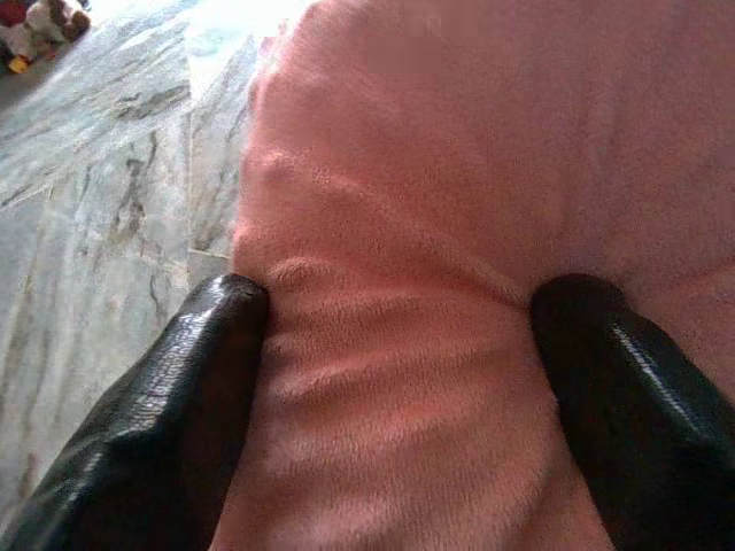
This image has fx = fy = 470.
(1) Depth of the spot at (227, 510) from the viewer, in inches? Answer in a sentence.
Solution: The range from the camera to the spot at (227, 510) is 3.2 in.
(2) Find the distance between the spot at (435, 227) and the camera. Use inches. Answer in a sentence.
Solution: The spot at (435, 227) lies at roughly 3.8 in from the camera.
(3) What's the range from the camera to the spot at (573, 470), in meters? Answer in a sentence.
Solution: Relative to the camera, the spot at (573, 470) sits at a depth of 0.077 m.
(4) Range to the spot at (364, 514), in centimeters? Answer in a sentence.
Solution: From where the picture was taken, the spot at (364, 514) is about 7.1 cm away.
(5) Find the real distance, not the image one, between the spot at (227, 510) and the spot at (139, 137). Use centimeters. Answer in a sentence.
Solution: Measured point to point, the spot at (227, 510) and the spot at (139, 137) are 93.6 cm apart.
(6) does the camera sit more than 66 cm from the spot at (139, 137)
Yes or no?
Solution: yes
